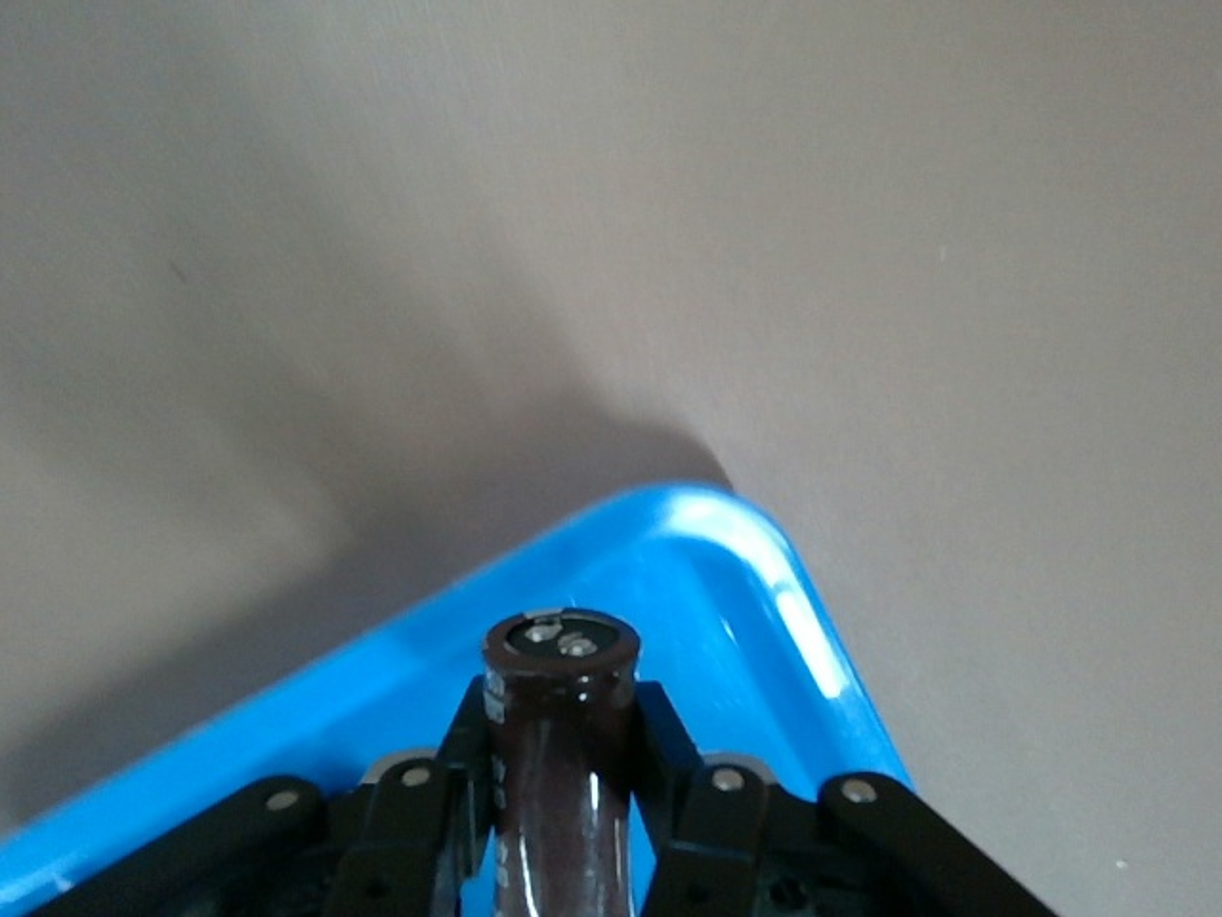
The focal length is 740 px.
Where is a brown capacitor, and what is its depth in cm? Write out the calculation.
Location: (558, 682)
Edge pixels: (493, 763), (627, 763)
Size in pixels = 627 - 493 = 134 px
Physical size ≈ 2.4 cm
Distance from the camera = focal length * physical size / size in pixels = 740 * 2.4 / 134 = 13.3 cm
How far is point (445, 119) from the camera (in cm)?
17.4
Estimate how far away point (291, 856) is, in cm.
10.4
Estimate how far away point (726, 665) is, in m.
0.220
